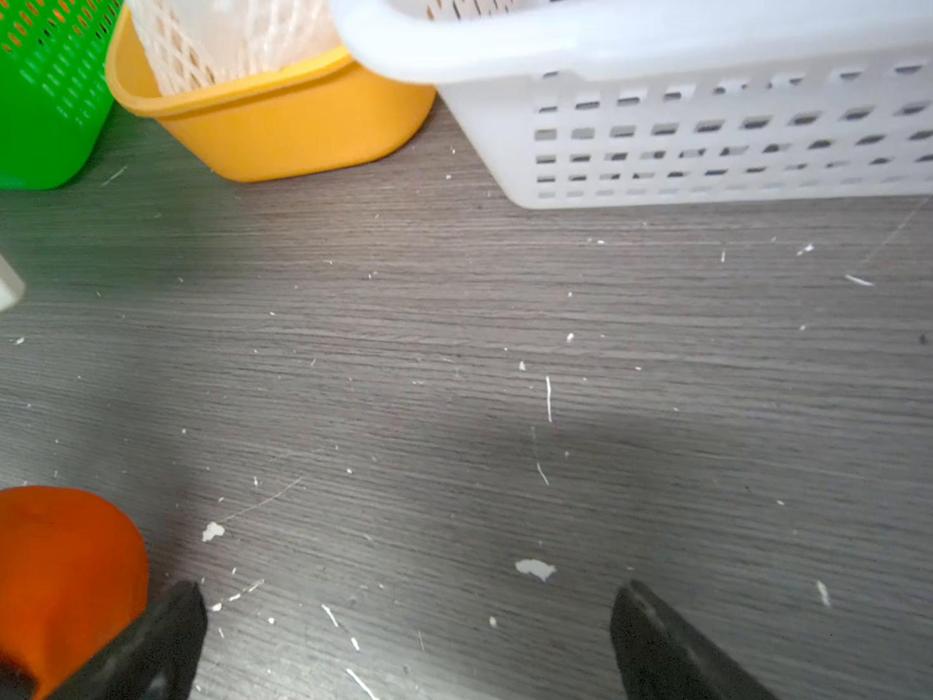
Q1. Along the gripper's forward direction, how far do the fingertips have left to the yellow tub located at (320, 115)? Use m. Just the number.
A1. 0.149

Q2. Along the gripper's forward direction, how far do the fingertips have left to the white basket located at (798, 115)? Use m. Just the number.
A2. 0.059

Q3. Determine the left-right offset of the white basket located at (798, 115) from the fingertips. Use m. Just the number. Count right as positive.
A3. 0.095

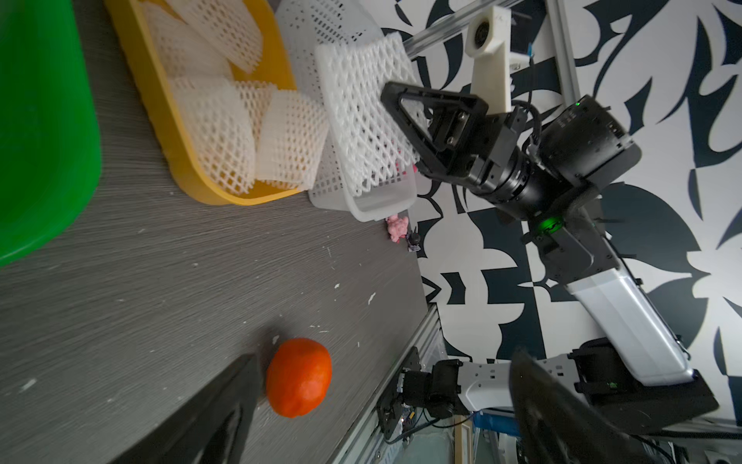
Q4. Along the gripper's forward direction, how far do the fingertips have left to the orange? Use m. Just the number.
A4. 0.122

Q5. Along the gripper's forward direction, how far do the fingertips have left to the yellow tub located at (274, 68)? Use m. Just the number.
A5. 0.314

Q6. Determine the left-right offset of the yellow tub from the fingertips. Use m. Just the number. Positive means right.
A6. -0.130

